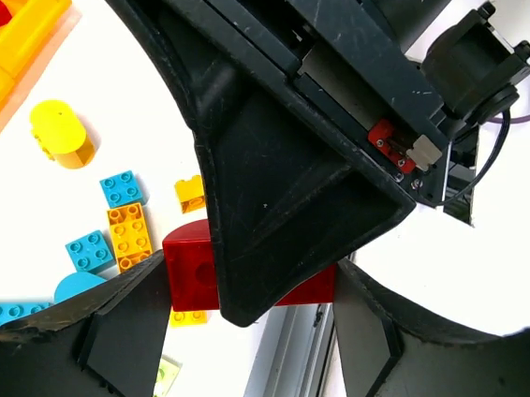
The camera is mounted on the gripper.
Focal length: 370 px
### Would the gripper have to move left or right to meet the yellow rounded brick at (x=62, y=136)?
left

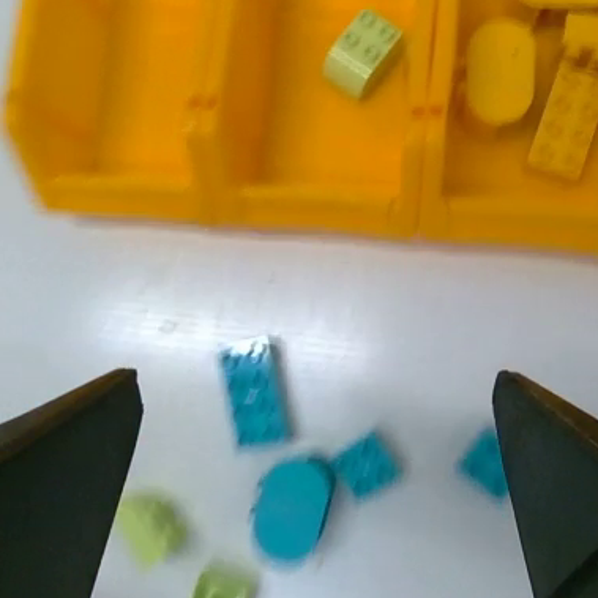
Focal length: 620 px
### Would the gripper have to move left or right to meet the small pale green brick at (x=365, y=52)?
right

